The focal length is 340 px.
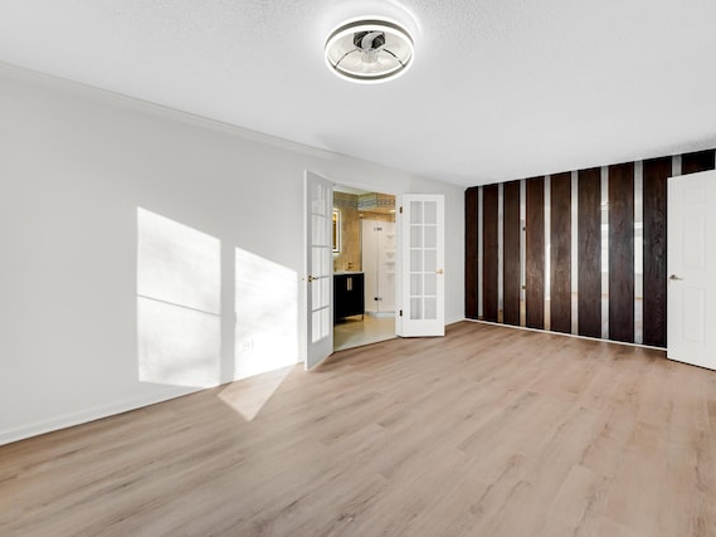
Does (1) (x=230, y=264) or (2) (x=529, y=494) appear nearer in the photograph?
(2) (x=529, y=494)

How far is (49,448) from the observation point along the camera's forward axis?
2331 millimetres

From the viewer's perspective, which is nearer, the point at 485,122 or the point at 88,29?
the point at 88,29

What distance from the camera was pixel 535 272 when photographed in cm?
546

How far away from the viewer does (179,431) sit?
249cm

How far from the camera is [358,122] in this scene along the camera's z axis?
329cm

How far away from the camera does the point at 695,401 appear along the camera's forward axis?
2.77m

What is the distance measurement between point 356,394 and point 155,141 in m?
2.79

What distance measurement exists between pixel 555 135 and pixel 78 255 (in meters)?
4.44

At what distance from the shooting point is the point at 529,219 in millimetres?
5501

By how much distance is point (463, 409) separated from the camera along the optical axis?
8.94 ft

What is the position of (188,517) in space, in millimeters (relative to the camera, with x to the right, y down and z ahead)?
(-806, 1190, 1675)

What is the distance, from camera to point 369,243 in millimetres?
7398

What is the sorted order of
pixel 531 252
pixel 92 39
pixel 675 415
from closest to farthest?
pixel 92 39 < pixel 675 415 < pixel 531 252

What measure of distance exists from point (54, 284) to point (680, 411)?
4.84 meters

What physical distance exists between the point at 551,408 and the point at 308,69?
317cm

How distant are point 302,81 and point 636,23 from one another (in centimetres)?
205

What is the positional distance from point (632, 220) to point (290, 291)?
15.0 feet

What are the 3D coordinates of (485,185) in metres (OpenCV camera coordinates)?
(2.33, -1.52, 6.12)

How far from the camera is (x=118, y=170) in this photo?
2.81m

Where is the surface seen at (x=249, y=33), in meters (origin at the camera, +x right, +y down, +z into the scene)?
(-0.61, -1.34, 1.98)

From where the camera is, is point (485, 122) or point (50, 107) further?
point (485, 122)

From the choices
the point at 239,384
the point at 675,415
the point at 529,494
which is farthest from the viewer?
the point at 239,384
